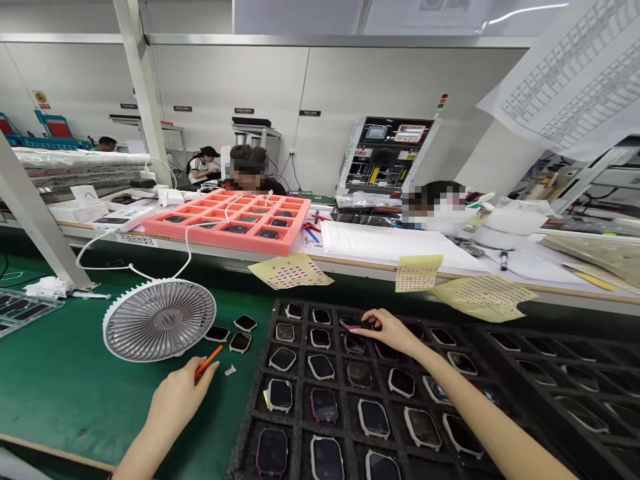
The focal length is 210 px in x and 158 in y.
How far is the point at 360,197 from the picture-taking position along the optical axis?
0.652m

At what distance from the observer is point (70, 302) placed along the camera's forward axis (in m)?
0.398

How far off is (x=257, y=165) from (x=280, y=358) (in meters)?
0.943

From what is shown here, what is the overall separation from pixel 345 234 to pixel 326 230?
0.160 ft

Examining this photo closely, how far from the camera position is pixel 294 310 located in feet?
1.691

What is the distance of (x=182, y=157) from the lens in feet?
9.495

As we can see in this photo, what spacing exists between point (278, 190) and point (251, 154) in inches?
16.25

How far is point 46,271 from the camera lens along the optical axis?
435 millimetres

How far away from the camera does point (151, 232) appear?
1.249 feet

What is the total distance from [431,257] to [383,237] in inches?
5.58

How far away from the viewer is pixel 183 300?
0.317m

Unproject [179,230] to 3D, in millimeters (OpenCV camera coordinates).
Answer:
(-282, -25, 380)

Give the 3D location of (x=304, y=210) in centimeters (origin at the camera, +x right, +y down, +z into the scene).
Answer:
(-4.4, -10.6, 57.6)

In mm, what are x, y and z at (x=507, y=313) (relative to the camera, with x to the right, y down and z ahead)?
(356, 192, 509)

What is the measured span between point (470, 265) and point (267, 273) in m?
0.396

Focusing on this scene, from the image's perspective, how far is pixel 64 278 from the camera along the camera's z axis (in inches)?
16.25

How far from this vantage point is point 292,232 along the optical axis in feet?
1.368
